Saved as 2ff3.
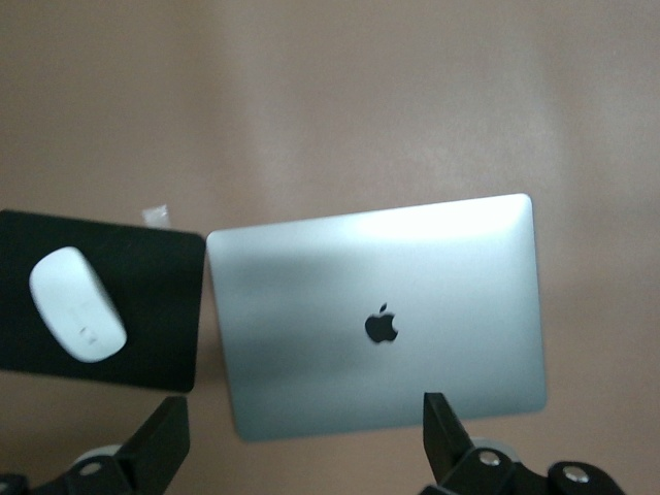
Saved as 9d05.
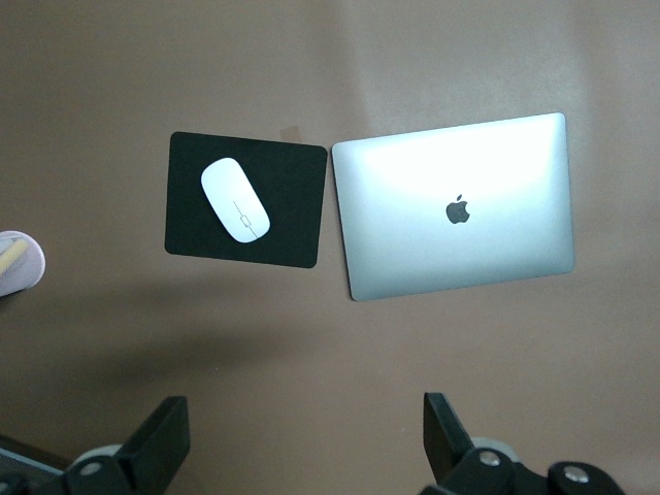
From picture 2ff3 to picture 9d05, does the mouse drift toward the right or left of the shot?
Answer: right
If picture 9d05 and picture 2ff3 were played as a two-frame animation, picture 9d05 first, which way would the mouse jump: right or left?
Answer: left
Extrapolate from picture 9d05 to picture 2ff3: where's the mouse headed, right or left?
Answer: left
